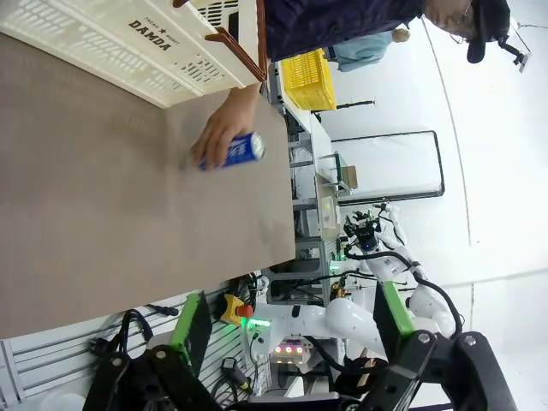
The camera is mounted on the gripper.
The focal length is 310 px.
Question: Can you tell if the point at x=450, y=188 is closer to the camera than the basket at x=129, y=44? Answer yes or no.
Answer: no

Question: how far away is the point at x=364, y=95 from the camera in this shot
Answer in feet.
Answer: 15ft

Question: Could you check if the can at x=238, y=150 is closer to the camera than 1.4ft? Answer yes or no.
Answer: no

Question: How far from the camera would you say the point at x=502, y=133 is in feet?
Answer: 12ft

Question: How far back from the lens is the point at x=498, y=85 in feet?
Answer: 12ft

Question: Say the depth of the point at x=279, y=138. Answer in feet.
Answer: 4ft

